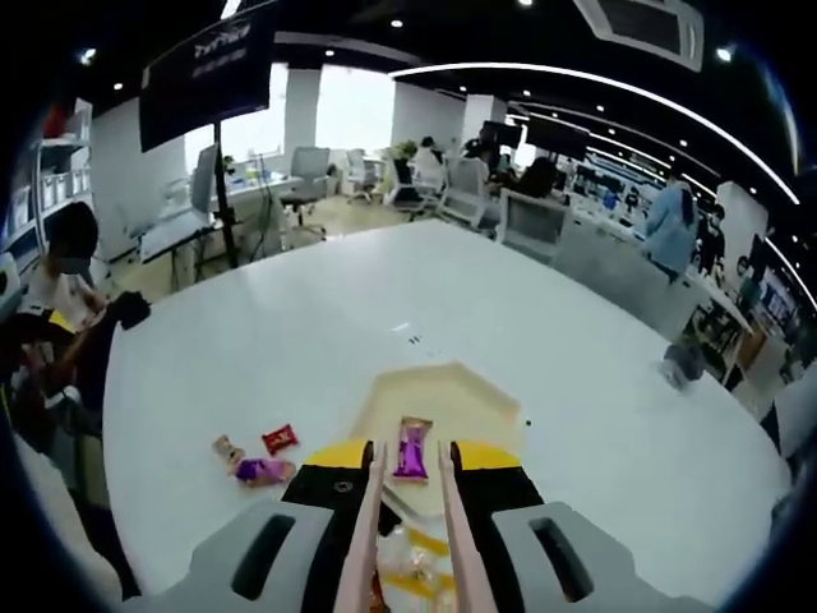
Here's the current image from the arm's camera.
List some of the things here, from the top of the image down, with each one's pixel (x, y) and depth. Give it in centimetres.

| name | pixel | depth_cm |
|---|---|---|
| black monitor | [509, 136] | 288.8 |
| black monitor | [554, 137] | 189.0 |
| gray office chair | [308, 164] | 244.8 |
| gray office chair | [363, 175] | 400.1 |
| gray office chair | [404, 196] | 232.4 |
| gray office chair | [466, 201] | 205.7 |
| gray office chair | [530, 226] | 157.9 |
| beige octagonal tray | [462, 405] | 35.0 |
| purple candy wrapper | [412, 431] | 29.9 |
| red candy wrapper | [284, 437] | 27.5 |
| purple candy wrapper | [258, 471] | 22.2 |

